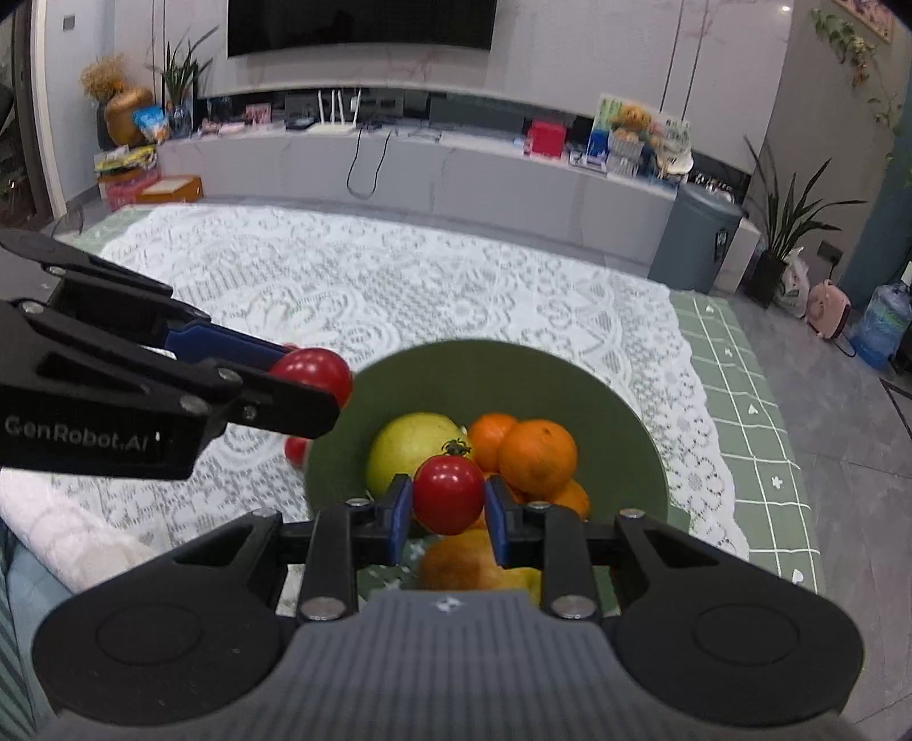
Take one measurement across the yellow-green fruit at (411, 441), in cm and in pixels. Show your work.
Physical size ≈ 6.1 cm
Edge pixels: (365, 472), (448, 418)
Apparent size = √((448 - 365)² + (472 - 418)²) = 99 px
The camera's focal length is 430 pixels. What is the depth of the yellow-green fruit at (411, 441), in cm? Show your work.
Distance = focal length × physical size / apparent size = 430 × 6.1 / 99 = 26.5 cm
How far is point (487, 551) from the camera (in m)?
0.203
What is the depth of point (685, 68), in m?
1.147
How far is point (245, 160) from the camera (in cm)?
155.9
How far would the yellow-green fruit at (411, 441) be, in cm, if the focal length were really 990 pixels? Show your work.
Distance = focal length × physical size / apparent size = 990 × 6.1 / 99 = 61.0 cm
